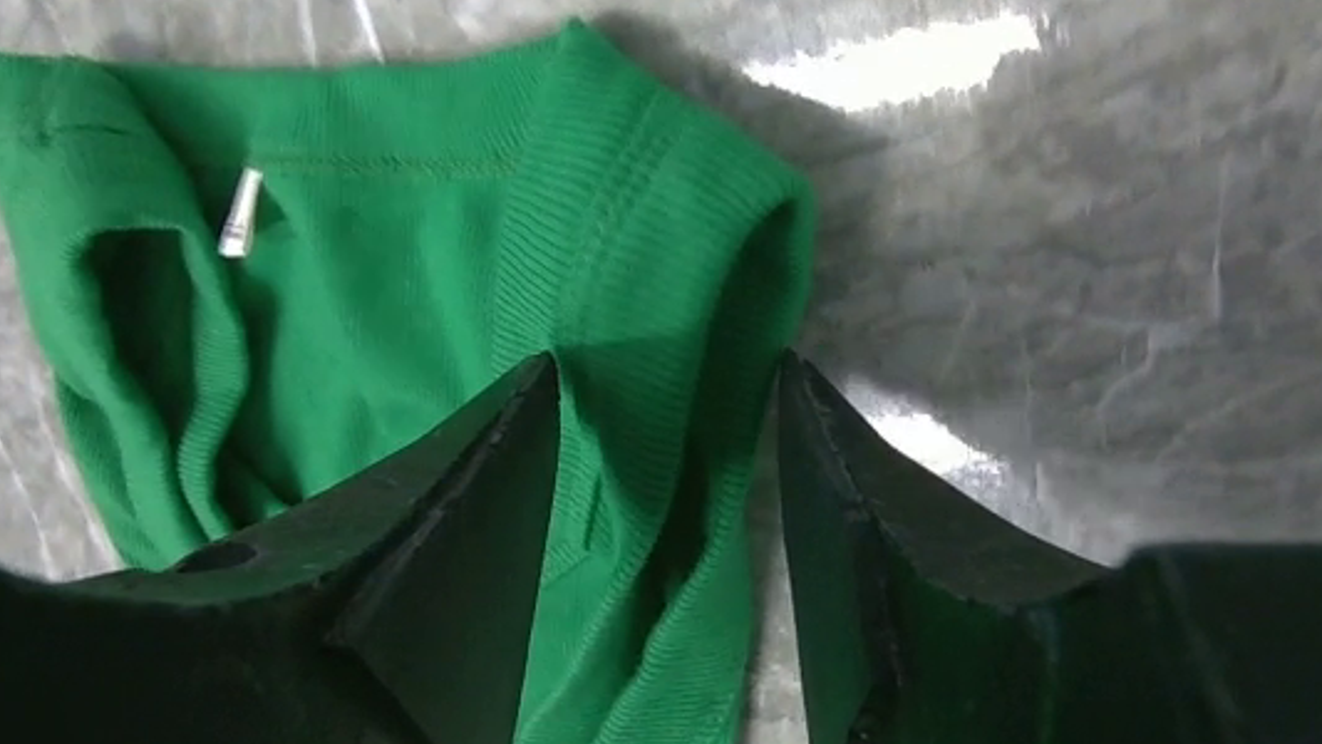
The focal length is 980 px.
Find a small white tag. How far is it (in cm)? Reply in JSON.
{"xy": [241, 212], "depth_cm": 20.2}
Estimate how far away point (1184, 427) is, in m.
0.13
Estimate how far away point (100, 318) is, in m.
0.21
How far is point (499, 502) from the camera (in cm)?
10.7
